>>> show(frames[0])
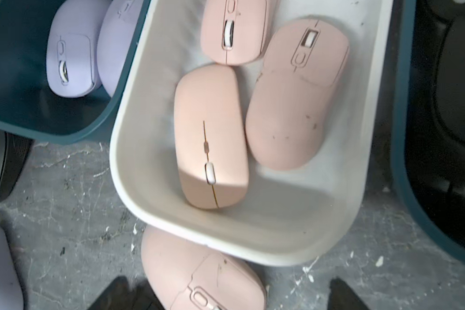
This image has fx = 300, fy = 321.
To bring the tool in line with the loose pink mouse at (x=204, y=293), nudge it left.
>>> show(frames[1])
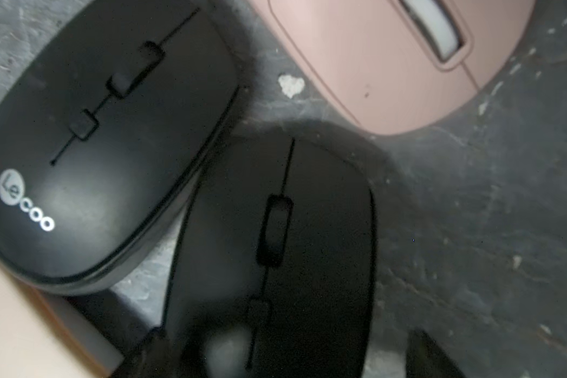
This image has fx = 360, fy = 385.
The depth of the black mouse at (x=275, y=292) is 9.7 centimeters.
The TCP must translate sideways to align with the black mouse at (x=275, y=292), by 0.5 centimeters left.
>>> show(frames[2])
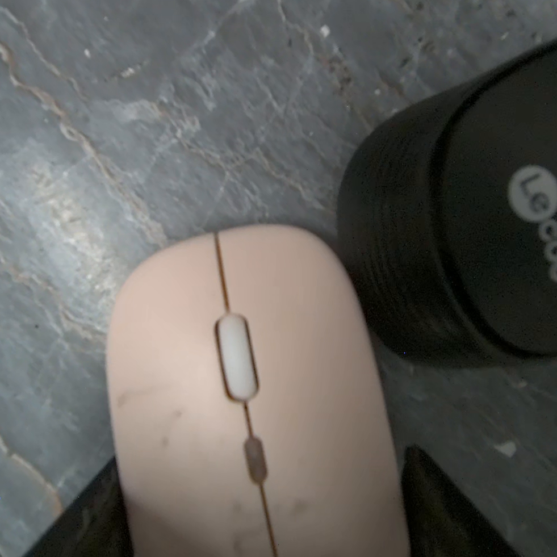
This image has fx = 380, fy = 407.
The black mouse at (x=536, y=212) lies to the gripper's right.
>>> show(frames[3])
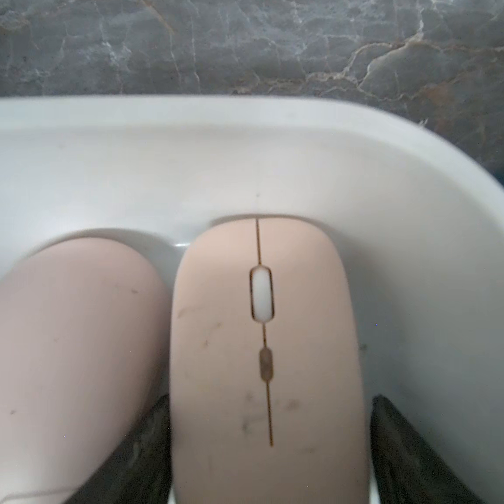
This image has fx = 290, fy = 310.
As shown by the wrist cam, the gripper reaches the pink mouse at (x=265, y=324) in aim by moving up.
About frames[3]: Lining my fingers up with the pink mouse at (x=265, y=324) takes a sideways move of 0.4 centimeters left.
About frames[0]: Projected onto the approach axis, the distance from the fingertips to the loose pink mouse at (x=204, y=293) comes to 6.6 centimeters.
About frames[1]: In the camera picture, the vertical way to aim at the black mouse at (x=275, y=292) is up.
